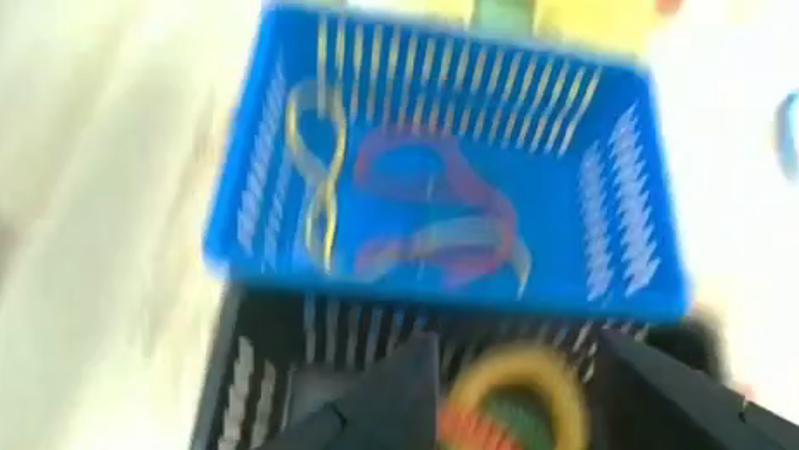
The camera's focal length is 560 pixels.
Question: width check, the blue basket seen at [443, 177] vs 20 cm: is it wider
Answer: no

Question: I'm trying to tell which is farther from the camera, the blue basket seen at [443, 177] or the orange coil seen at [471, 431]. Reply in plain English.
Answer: In this photo, of the blue basket seen at [443, 177] and the orange coil seen at [471, 431], the more distant one is the blue basket.

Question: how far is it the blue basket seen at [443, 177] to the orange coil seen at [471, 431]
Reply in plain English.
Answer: A string stretched from the blue basket seen at [443, 177] to the orange coil seen at [471, 431] would measure 11.5 cm.

